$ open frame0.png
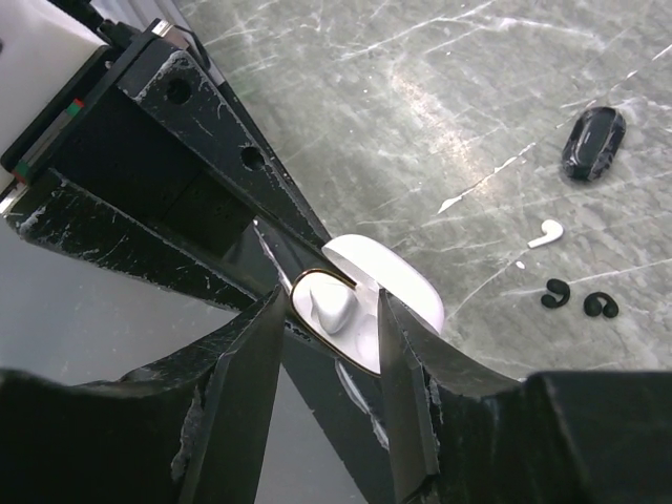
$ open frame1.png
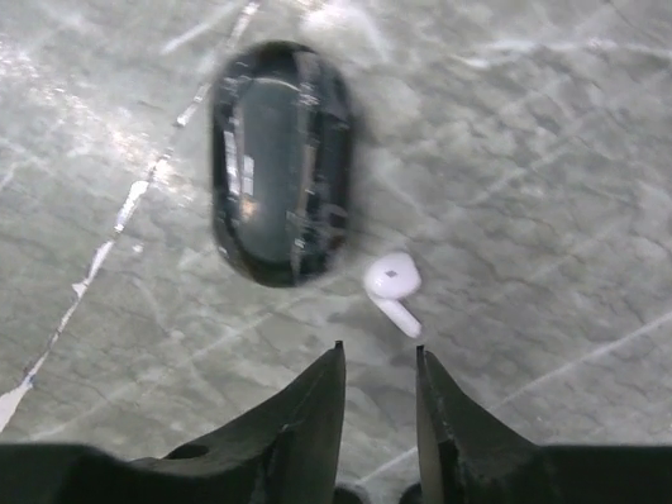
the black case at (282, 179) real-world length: 6.5 centimetres.
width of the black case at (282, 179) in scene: 3.8 centimetres.
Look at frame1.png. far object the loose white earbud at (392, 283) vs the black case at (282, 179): The loose white earbud.
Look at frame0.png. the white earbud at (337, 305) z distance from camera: 15.0 centimetres.
